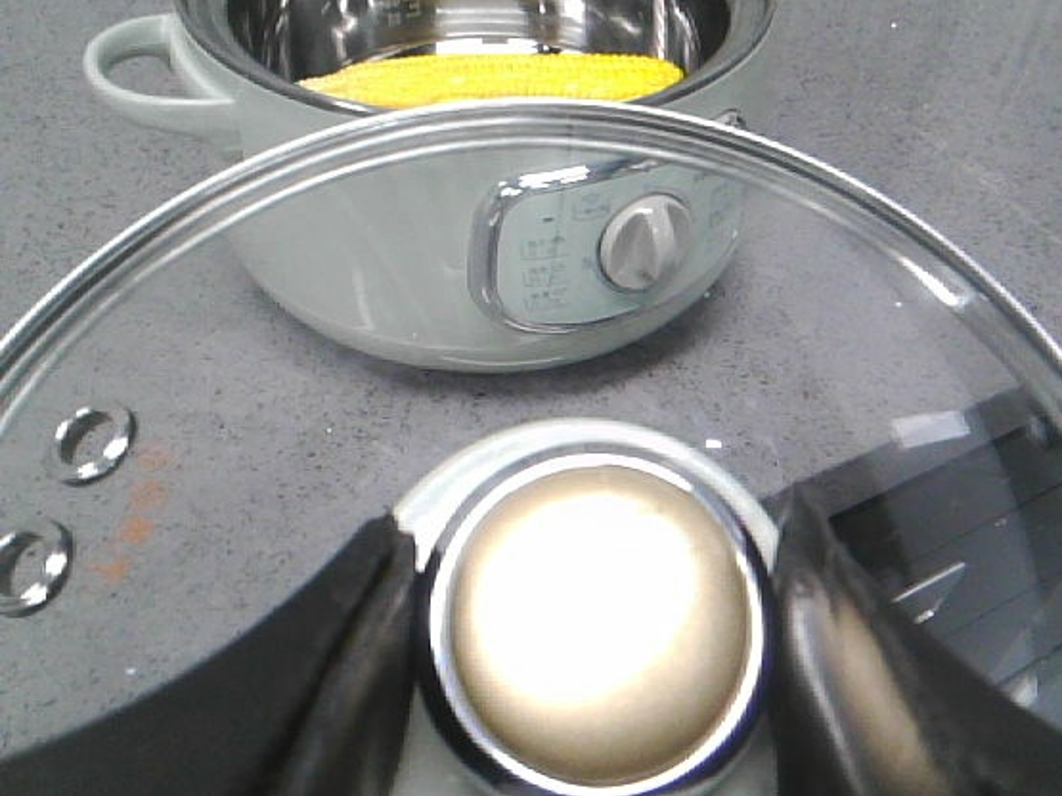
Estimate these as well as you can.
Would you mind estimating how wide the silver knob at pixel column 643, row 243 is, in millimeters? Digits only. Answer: 39
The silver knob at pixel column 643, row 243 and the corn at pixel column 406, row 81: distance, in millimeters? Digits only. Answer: 144
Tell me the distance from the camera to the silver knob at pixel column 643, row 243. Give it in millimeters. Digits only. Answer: 346
